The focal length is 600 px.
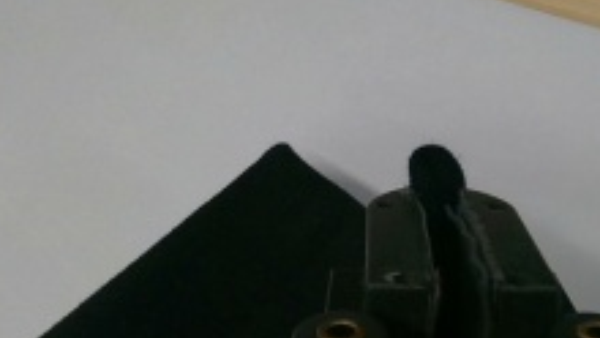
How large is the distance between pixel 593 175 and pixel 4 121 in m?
0.27

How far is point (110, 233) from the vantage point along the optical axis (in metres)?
0.24

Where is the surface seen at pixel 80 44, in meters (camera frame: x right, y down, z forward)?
(-0.113, -0.065, 0.331)

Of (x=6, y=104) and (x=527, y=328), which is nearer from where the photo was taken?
(x=527, y=328)

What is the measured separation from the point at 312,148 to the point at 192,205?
0.05 metres

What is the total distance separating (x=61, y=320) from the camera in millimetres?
217

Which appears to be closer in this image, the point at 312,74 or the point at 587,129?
the point at 587,129

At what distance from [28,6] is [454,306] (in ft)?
1.18

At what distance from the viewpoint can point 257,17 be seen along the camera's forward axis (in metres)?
0.30

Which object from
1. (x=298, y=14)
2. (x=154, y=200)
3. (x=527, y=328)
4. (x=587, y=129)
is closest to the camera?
(x=527, y=328)

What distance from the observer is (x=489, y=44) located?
23.7cm

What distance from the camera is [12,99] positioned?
1.047 ft

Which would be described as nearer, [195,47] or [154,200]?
[154,200]

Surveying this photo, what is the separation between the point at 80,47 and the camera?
1.081 feet

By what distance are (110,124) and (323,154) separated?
109 mm

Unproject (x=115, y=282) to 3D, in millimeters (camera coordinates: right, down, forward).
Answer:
(-64, 40, 218)

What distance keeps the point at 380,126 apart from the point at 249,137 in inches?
2.14

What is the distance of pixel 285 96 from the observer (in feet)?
0.84

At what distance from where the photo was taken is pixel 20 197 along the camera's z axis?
269 mm

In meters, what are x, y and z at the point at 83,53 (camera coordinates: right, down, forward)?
(-0.110, -0.059, 0.325)

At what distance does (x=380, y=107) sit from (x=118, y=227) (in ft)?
0.37

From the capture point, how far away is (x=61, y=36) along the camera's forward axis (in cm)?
34.2

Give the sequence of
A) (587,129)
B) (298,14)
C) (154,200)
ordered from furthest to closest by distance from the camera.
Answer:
(298,14) > (154,200) > (587,129)
